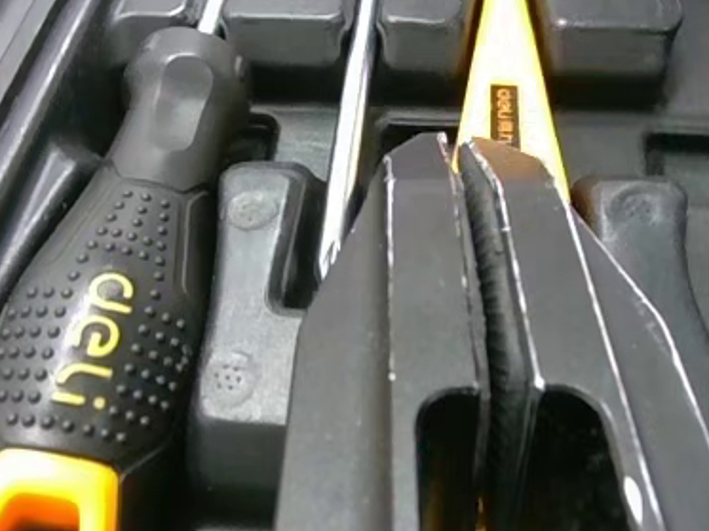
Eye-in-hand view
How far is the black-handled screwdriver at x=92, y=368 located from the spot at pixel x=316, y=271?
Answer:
The 3D distance between the black-handled screwdriver at x=92, y=368 and the spot at pixel x=316, y=271 comes to 1.3 inches.
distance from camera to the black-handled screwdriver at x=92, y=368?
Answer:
The image puts the black-handled screwdriver at x=92, y=368 at a depth of 3.5 inches.
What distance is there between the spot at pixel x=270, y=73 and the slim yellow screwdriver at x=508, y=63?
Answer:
Taking depth into account, the spot at pixel x=270, y=73 and the slim yellow screwdriver at x=508, y=63 are 1.6 inches apart.
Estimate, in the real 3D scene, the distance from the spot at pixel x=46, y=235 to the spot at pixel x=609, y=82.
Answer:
As the crow flies, the spot at pixel x=46, y=235 to the spot at pixel x=609, y=82 is 3.5 inches.
